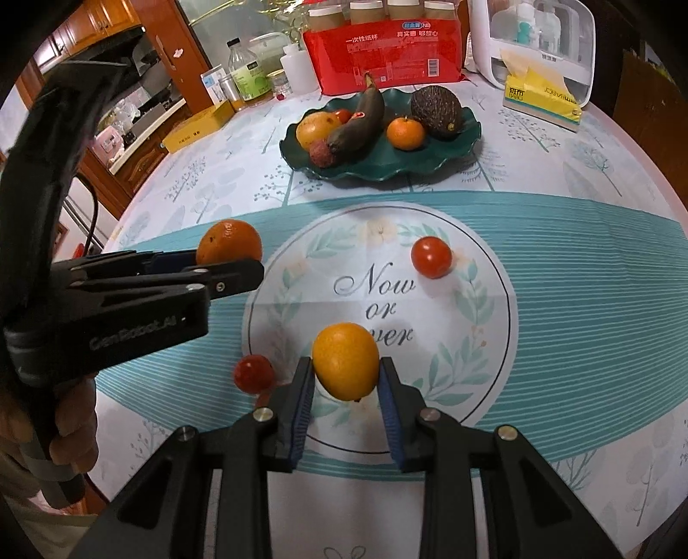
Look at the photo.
How far should the jaws open to grab the smaller yellow-orange citrus? (in inches)
Answer:
about 1.2 inches
Could you tell me how far apart the green dish at (466, 142) and the smaller yellow-orange citrus at (346, 360) really are? (in inches)
Answer:
about 10.1 inches
I'm trying to figure out if the green dish or the cherry tomato is closer to the camera. Which?
Answer:
the cherry tomato
